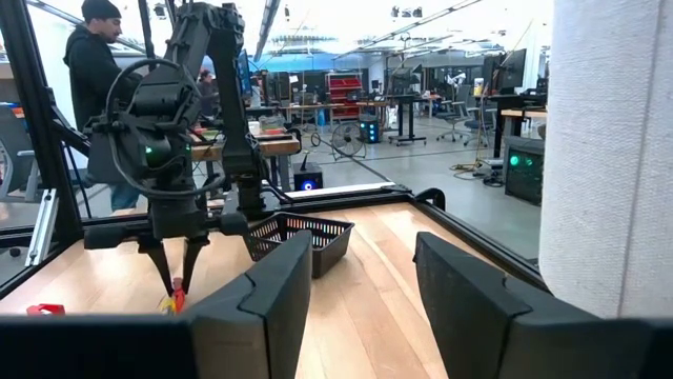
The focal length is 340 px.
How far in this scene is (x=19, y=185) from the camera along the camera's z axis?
94.70 inches

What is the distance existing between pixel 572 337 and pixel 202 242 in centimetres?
46.1

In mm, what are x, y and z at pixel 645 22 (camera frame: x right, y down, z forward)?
(95, -51, 104)

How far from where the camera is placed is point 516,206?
124.82 inches

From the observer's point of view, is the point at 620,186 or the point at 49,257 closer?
the point at 620,186

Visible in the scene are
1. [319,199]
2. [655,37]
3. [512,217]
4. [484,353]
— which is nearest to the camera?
[484,353]

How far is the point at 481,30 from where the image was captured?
4.77 meters

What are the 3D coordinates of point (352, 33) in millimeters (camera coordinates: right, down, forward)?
(238, -2153, 4695)

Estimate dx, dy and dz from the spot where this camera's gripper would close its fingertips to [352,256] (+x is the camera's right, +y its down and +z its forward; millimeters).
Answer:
(18, 91, 453)

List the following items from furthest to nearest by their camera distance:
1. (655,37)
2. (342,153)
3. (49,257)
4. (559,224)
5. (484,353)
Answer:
(342,153)
(49,257)
(559,224)
(655,37)
(484,353)

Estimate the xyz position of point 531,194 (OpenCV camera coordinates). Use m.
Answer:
(1.877, 0.044, 3.256)

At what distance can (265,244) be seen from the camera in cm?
53.1

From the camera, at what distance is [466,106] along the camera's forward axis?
500.0 centimetres

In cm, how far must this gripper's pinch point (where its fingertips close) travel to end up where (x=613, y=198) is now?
8.8

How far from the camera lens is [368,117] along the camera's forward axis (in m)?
5.09

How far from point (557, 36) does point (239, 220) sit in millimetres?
416

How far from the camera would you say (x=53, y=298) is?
1.567ft

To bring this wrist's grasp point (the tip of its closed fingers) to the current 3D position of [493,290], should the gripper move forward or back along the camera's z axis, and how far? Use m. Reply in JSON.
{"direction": "back", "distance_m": 0.041}

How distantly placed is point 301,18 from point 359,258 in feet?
15.33

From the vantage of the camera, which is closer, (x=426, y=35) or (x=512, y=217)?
(x=512, y=217)

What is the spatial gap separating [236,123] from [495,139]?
3886 mm

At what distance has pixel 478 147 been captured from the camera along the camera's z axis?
4.72 m

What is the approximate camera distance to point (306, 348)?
14.18 inches

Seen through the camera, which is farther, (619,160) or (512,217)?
(512,217)

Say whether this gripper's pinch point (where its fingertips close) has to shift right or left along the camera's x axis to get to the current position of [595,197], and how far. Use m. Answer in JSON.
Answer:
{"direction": "right", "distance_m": 0.085}

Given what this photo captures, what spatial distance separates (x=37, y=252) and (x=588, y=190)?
0.78 m

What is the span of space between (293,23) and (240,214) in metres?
4.67
